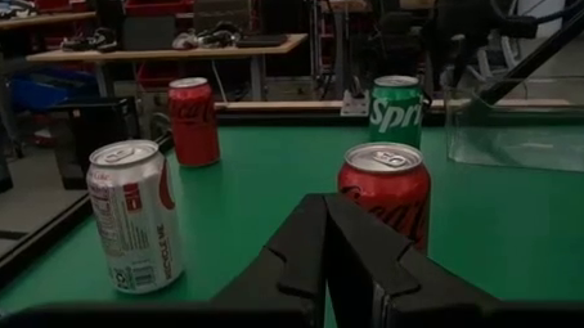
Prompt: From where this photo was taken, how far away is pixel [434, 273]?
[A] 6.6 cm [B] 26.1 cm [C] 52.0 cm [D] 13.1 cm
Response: [A] 6.6 cm

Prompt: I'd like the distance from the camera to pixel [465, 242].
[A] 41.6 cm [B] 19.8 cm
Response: [A] 41.6 cm

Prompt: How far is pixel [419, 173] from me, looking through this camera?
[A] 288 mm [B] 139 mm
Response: [A] 288 mm

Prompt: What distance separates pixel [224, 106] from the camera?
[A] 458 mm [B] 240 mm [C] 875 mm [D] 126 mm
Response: [C] 875 mm

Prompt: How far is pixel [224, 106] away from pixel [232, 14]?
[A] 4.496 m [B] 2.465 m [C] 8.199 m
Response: [B] 2.465 m

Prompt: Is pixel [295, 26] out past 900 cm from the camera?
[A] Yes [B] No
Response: [B] No

